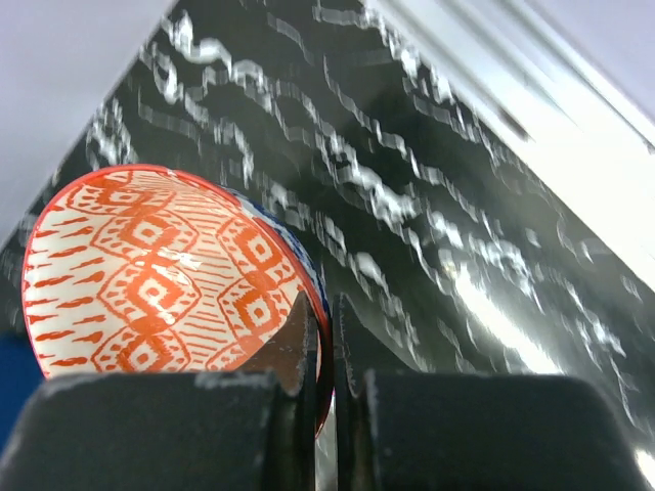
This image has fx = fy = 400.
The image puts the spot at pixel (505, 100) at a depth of 12.4 inches.
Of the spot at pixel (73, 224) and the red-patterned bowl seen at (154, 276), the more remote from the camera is the red-patterned bowl seen at (154, 276).
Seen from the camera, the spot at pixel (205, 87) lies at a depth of 13.7 inches.
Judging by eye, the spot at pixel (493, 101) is 12.4 inches from the camera.
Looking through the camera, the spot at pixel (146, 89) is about 14.1 inches away.
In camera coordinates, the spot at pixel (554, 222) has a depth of 12.4 inches.
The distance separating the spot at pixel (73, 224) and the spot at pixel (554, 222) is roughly 12.5 inches.
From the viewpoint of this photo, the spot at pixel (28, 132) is 13.1 inches away.
